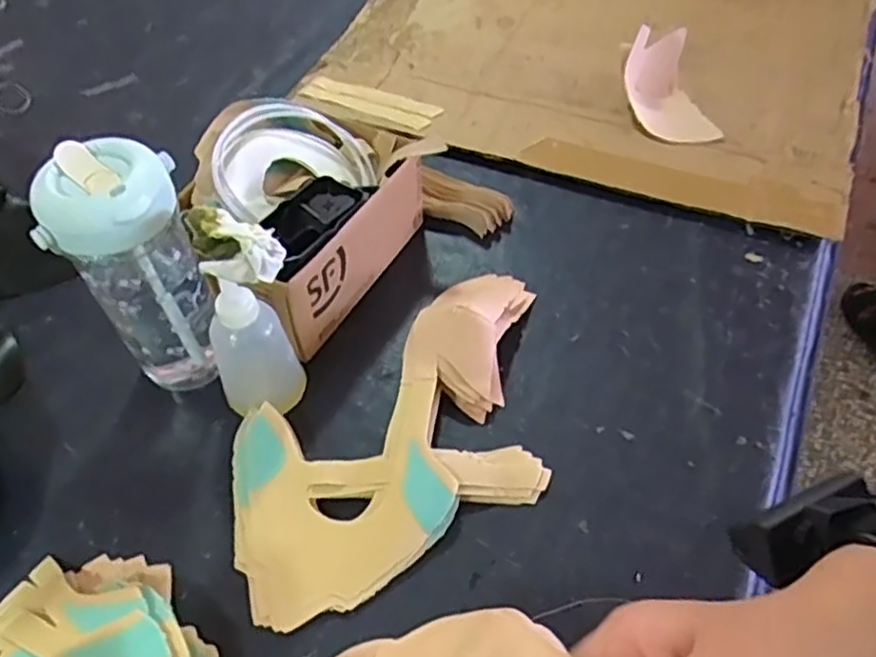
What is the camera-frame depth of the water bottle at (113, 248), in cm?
54.5
